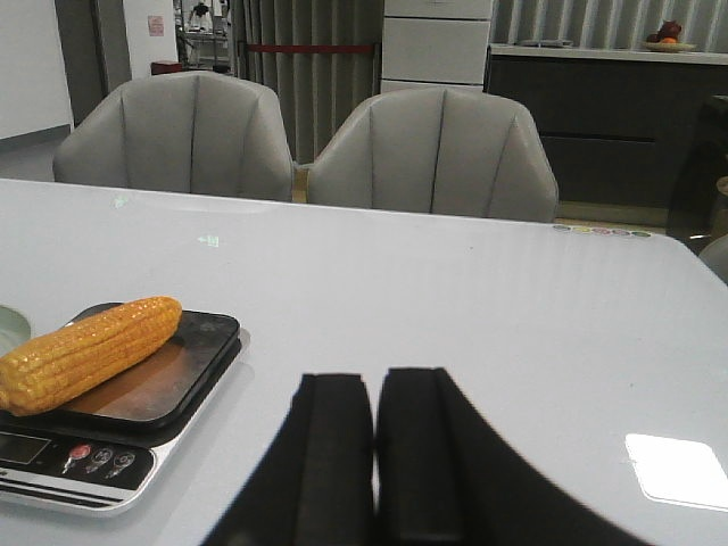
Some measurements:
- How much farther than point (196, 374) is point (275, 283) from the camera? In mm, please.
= 234
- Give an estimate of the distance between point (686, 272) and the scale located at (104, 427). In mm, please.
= 667
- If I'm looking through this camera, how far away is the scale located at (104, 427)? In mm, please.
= 355
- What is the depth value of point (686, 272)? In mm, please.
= 699
